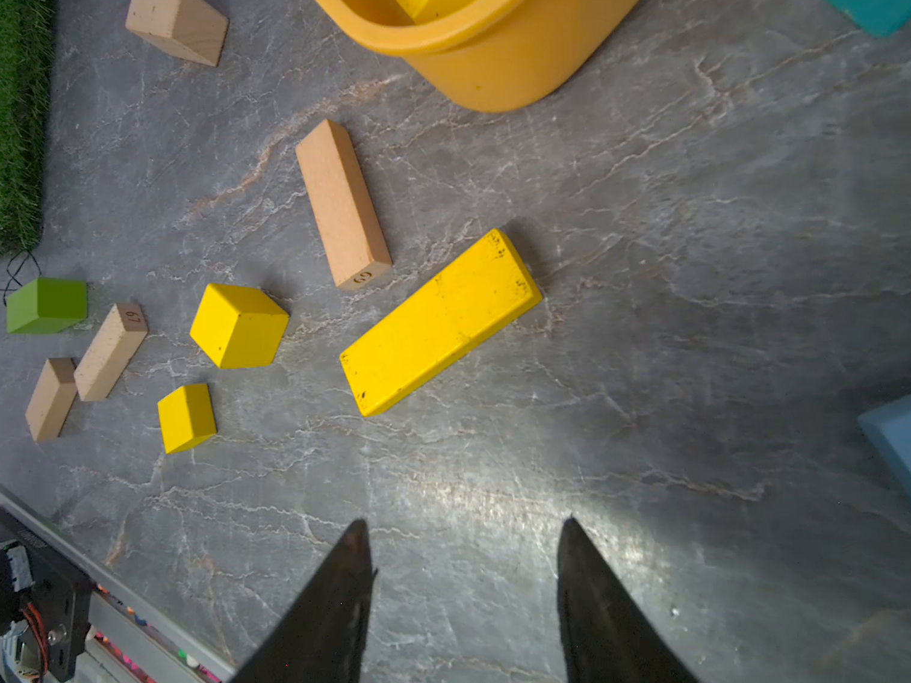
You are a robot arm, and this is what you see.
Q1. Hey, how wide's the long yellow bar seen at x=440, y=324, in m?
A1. roughly 0.031 m

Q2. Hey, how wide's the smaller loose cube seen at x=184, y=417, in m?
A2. roughly 0.033 m

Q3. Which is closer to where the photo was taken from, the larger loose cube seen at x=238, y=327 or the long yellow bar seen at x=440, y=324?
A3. Going with the long yellow bar.

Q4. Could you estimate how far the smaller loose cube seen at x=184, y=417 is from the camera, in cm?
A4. Maybe 23.5 cm.

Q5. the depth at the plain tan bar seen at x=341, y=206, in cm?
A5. That's 18.8 cm.

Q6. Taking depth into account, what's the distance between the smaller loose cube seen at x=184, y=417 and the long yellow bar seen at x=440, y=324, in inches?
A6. The distance is about 7.0 in.

